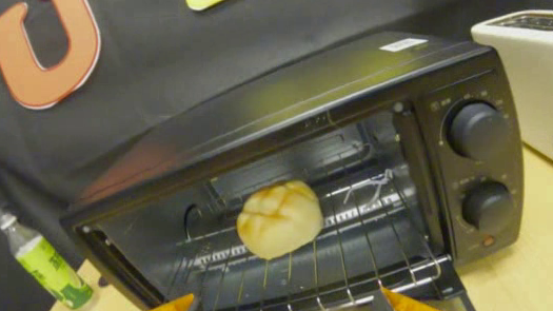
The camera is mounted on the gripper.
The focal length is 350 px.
- the bun width across (centimetres): 6.9
- 3D distance between the bun at pixel column 279, row 217 and the open toaster oven at pixel column 330, row 181 (centimetres): 16.9
- the bun or the open toaster oven farther away: open toaster oven
